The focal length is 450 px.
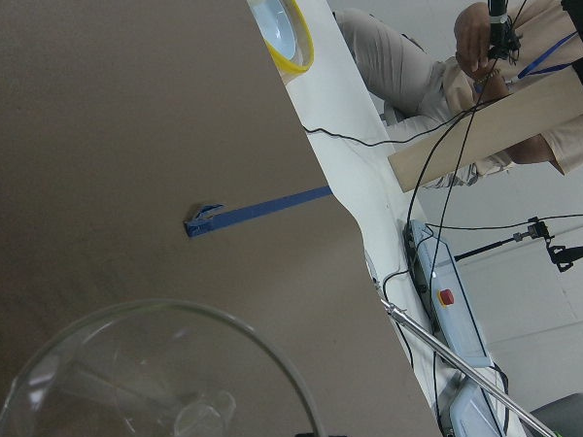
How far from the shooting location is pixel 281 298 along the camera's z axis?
32.4 cm

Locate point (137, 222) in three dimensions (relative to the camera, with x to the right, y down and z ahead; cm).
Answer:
(-8.3, 0.2, 24.5)

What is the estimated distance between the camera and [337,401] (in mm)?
331

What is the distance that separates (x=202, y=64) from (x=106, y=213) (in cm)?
17.6

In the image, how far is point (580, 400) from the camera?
4.644ft

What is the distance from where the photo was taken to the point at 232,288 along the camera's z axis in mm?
286

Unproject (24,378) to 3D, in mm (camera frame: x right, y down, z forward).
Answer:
(-102, 61, 173)

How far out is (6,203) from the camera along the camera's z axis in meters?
0.191

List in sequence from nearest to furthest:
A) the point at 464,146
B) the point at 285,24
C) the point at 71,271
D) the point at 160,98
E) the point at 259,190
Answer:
the point at 71,271 < the point at 160,98 < the point at 259,190 < the point at 285,24 < the point at 464,146

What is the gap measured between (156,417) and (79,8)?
0.778ft

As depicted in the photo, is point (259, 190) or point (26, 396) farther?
point (259, 190)

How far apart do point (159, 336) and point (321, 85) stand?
689mm

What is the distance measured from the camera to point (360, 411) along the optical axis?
0.351 m

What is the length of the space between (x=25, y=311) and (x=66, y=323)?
1.8cm

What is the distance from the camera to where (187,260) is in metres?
0.263

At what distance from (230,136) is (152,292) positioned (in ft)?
0.515

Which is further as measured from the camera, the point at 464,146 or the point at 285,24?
the point at 464,146

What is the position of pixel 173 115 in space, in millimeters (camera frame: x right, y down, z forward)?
(-80, -70, 305)

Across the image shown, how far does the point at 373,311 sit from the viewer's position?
438 mm

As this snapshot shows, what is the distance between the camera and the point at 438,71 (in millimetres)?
1228

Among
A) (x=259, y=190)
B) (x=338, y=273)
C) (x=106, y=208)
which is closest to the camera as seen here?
(x=106, y=208)

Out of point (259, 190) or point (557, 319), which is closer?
point (259, 190)
